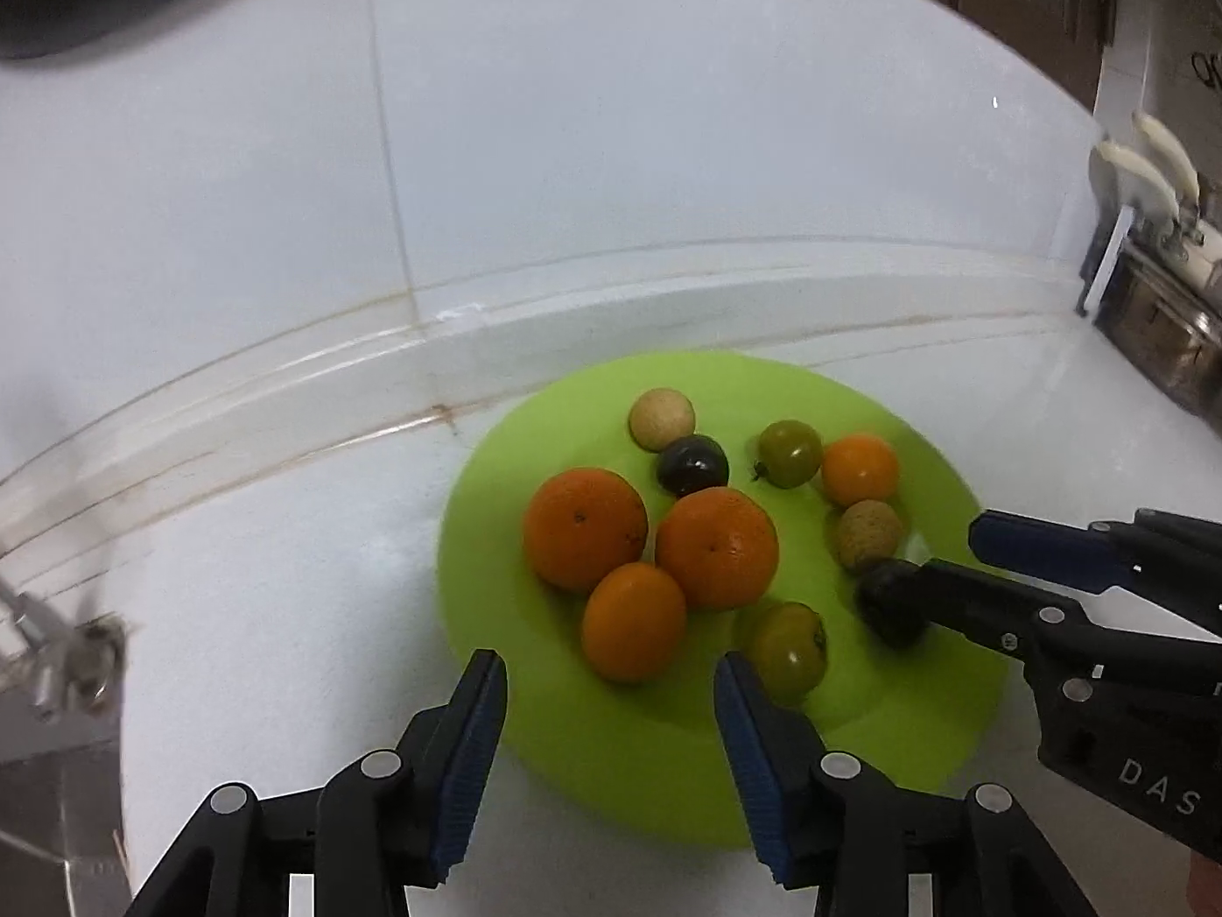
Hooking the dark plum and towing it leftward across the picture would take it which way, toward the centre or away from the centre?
toward the centre
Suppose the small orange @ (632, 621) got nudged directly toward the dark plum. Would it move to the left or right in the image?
right
